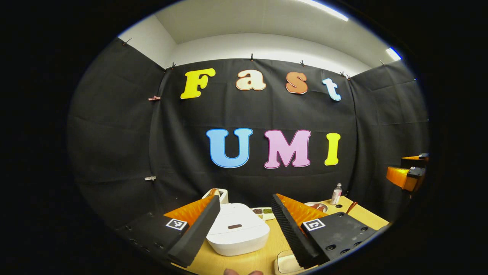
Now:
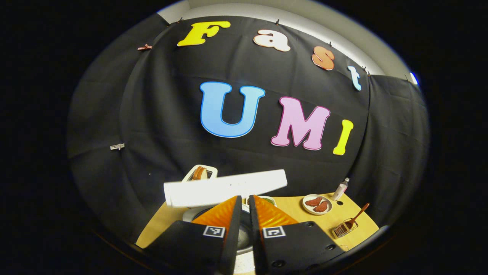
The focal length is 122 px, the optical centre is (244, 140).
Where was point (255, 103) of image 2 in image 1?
[247, 140]
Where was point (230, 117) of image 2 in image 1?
[231, 153]
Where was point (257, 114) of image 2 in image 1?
[250, 148]
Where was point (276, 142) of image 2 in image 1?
[269, 166]
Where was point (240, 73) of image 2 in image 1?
[232, 119]
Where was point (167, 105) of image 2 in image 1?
[185, 148]
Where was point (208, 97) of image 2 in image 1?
[213, 141]
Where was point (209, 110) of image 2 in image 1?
[216, 150]
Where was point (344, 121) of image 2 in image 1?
[328, 135]
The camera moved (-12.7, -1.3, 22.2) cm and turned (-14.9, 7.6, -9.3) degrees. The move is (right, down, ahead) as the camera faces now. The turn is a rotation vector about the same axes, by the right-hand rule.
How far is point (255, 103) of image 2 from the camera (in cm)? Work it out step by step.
Match in image 1: (247, 140)
Lens distortion: too large to triangulate
Depth ≈ 56.9 cm
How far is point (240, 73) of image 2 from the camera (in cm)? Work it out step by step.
Match in image 1: (232, 119)
Lens distortion: too large to triangulate
Depth ≈ 52.2 cm
